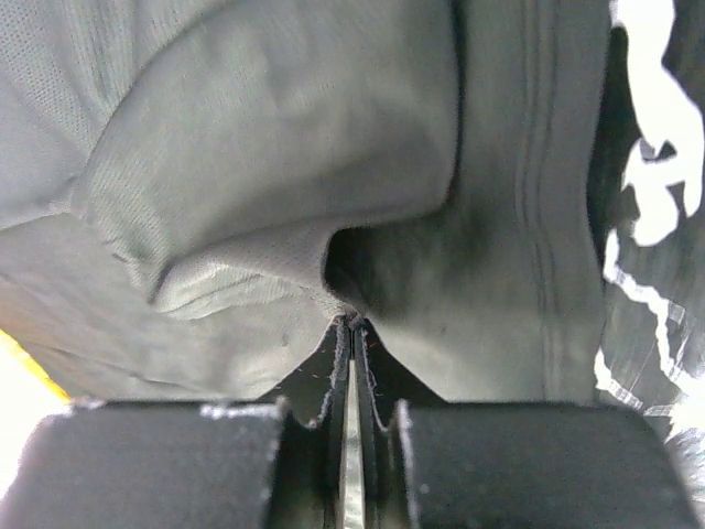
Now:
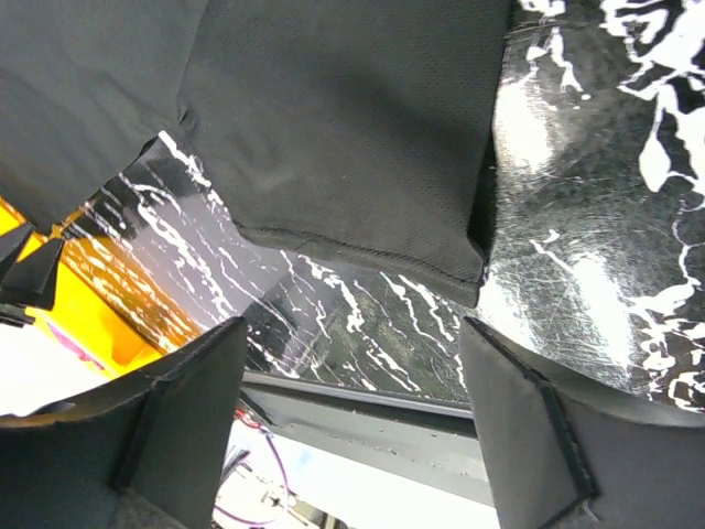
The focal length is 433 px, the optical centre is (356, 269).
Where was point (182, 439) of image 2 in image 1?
on the gripper
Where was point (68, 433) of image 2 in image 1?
on the gripper
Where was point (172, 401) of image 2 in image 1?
on the gripper
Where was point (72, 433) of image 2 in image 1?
on the gripper
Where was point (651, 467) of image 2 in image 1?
on the gripper
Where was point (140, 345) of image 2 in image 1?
hidden
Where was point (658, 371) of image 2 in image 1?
out of view
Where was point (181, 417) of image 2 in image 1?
on the gripper
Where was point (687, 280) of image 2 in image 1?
out of view
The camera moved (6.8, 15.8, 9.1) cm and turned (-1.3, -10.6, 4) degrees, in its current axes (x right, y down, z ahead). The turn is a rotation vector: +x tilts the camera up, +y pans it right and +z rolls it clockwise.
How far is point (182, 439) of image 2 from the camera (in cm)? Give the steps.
Same point in image 1: it moves with the camera, so can't triangulate
Estimated depth ≈ 9.5 cm
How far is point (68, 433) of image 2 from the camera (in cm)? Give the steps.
Same point in image 1: it moves with the camera, so can't triangulate
Estimated depth ≈ 5.8 cm
